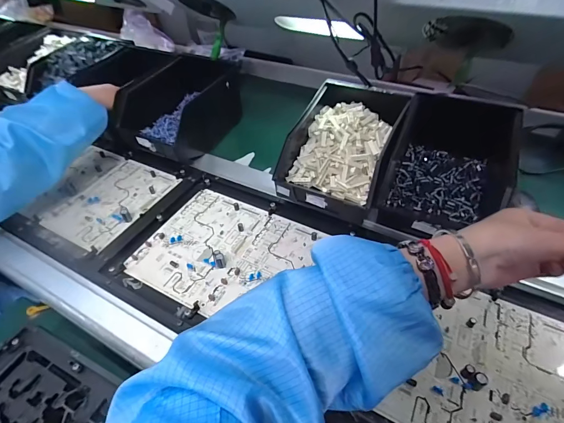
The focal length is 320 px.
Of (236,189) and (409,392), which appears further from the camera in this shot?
(236,189)

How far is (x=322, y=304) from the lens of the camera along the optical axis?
240 millimetres

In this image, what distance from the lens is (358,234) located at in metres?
0.482

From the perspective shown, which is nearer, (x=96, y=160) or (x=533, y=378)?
(x=533, y=378)

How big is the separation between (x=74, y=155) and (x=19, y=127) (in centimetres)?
8.3

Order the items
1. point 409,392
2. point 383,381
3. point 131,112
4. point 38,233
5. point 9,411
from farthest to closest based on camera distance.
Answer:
point 131,112, point 38,233, point 9,411, point 409,392, point 383,381

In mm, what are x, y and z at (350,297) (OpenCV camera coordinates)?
(50, 62, 232)

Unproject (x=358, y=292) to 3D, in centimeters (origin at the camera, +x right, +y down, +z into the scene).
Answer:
(5.5, 5.9, 23.2)

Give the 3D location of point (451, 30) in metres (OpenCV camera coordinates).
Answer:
(0.249, -0.267, 0.474)

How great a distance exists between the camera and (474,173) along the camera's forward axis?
1.749 ft

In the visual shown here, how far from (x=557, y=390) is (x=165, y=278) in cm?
48.7

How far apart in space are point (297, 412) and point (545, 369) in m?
0.320

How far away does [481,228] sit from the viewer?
0.259m

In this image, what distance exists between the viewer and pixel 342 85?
1.867 feet

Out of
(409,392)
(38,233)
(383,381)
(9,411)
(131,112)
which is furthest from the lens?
(131,112)

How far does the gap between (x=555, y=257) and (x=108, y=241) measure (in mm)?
559

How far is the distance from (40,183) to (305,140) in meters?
0.436

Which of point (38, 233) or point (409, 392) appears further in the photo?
point (38, 233)

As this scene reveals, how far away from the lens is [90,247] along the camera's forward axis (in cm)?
49.8

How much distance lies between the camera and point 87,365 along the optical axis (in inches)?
17.49

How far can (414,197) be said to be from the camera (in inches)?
20.46

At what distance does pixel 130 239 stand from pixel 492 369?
516 mm

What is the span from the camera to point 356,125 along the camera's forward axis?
0.525 meters
